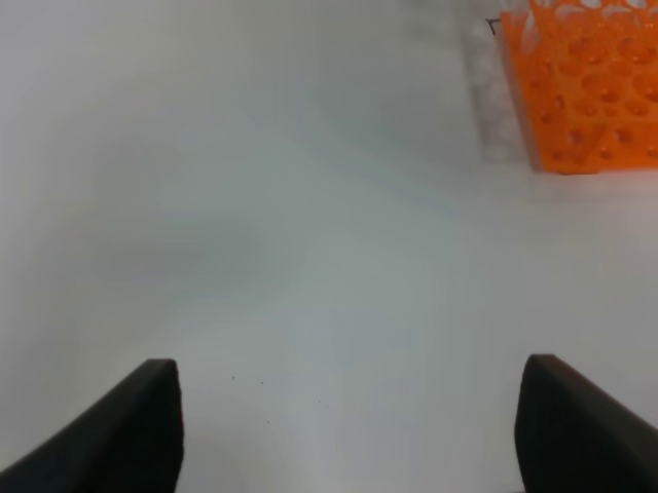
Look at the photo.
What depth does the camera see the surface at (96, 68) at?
0.48 meters
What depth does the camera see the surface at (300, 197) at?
0.43 meters
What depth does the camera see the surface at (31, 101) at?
0.46 meters
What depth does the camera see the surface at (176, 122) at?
0.46 meters
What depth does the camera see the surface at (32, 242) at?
0.40 meters
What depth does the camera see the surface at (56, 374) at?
0.35 meters
